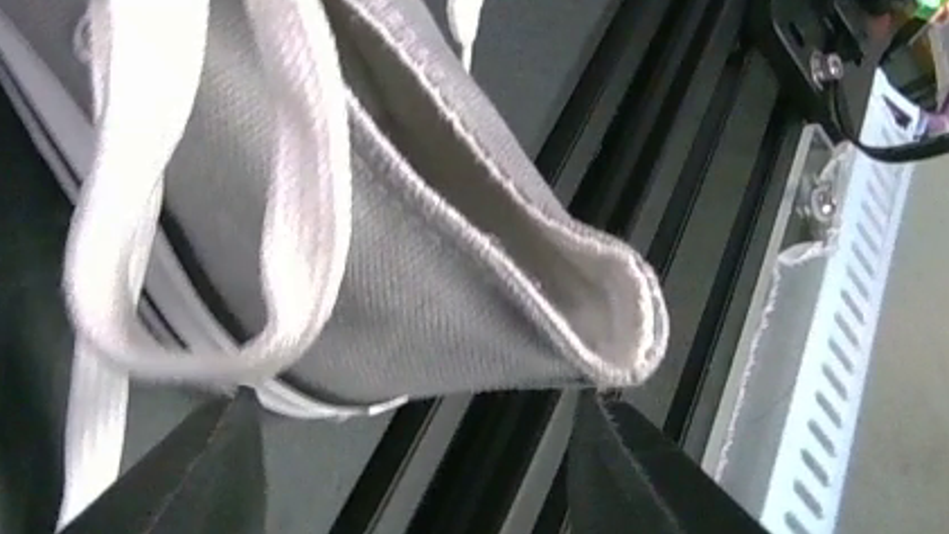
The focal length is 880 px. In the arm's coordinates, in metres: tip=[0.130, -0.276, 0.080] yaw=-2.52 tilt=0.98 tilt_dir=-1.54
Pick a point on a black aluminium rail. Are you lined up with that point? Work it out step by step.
Black aluminium rail: pixel (625, 154)
Going straight down, the gripper lands at: (140, 433)
Error right in the picture ≈ 0.138 m
Error up in the picture ≈ 0.077 m
Picture right, in the arm's axes = (cos(yaw), sin(yaw)) = (cos(-2.52), sin(-2.52)) = (-0.813, -0.582)
Picture up, in the arm's axes = (-sin(yaw), cos(yaw)) = (0.582, -0.813)
Move = error right · picture right + error up · picture up = 0.138 · (-0.813, -0.582) + 0.077 · (0.582, -0.813) = (-0.067, -0.143) m
Target = tip + move = (0.130, -0.276) + (-0.067, -0.143) = (0.063, -0.419) m
Distance to move = √((-0.067)² + (-0.143)²) = 0.158 m
Lined up (within 0.02 m)? 0.158 ≥ 0.02, so no
